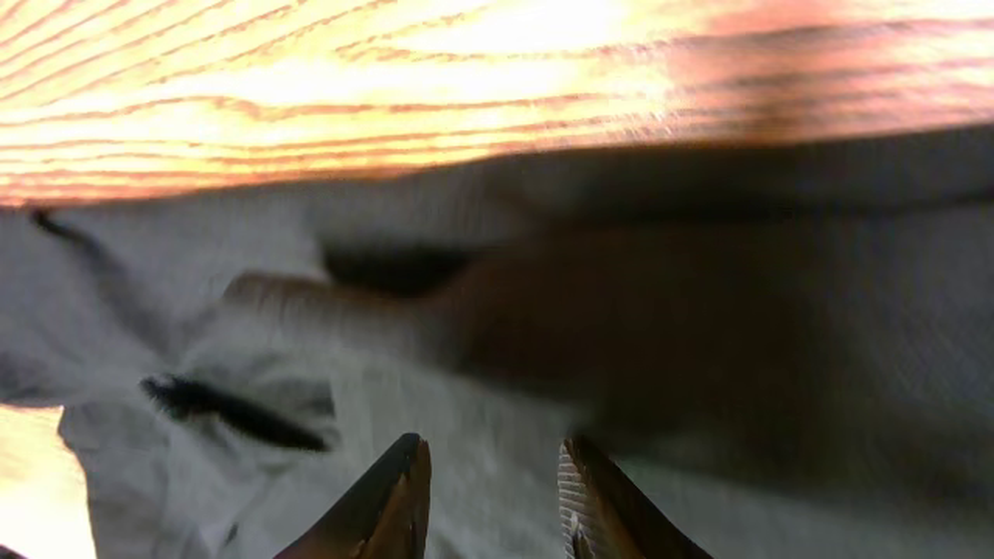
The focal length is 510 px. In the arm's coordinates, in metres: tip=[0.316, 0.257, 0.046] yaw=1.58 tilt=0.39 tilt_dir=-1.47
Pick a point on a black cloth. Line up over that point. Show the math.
Black cloth: at (709, 305)
Going straight down, the gripper lands at: (547, 358)
Offset right in the picture ≈ 0.034 m
Offset up in the picture ≈ 0.020 m
Picture right, in the arm's axes = (cos(yaw), sin(yaw)) = (cos(1.58), sin(1.58)) = (-0.009, 1.000)
Picture up, in the arm's axes = (-sin(yaw), cos(yaw)) = (-1.000, -0.009)
Move = offset right × picture right + offset up × picture up = 0.034 × (-0.009, 1.000) + 0.020 × (-1.000, -0.009) = (-0.020, 0.034) m
Goal = tip + move = (0.316, 0.257) + (-0.020, 0.034) = (0.296, 0.291) m
Length of the move = √((-0.020)² + 0.034²) = 0.039 m
Lined up to begin with (within 0.02 m)? 0.039 ≥ 0.02, so no
